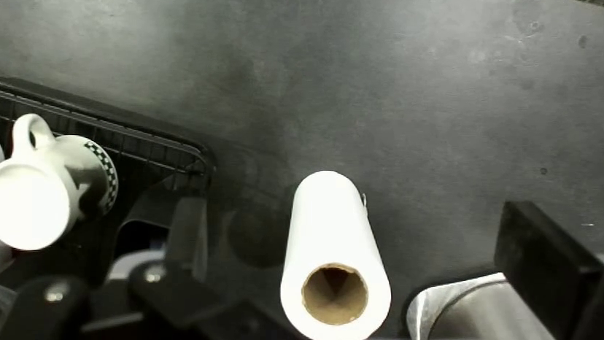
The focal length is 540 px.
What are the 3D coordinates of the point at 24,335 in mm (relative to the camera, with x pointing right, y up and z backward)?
(-48, -29, -90)

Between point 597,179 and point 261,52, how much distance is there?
0.33 m

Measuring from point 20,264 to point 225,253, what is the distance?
191 millimetres

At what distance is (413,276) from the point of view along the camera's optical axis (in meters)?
0.54

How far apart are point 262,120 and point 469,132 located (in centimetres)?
19.1

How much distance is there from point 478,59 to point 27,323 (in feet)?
1.54

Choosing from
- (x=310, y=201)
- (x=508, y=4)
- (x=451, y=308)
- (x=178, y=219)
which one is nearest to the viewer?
(x=178, y=219)

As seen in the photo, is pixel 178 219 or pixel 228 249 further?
pixel 228 249

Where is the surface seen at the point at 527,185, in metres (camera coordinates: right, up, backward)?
(0.207, -0.014, -0.516)

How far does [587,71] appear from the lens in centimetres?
49.4

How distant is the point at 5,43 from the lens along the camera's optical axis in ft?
1.66

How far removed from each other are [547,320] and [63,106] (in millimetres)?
436

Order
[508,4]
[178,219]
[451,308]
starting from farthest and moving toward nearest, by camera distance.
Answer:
[451,308] > [508,4] > [178,219]

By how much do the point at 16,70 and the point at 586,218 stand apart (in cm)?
56.6

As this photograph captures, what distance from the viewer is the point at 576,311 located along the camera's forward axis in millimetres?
131

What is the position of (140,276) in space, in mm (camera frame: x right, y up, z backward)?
(-34, -22, -109)

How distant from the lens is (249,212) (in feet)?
1.74

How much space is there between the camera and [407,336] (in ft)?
1.81

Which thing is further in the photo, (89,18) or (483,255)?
(483,255)

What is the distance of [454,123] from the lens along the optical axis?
1.663 feet

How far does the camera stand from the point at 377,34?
493 millimetres

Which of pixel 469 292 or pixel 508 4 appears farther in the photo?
pixel 469 292

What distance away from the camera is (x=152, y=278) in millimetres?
109
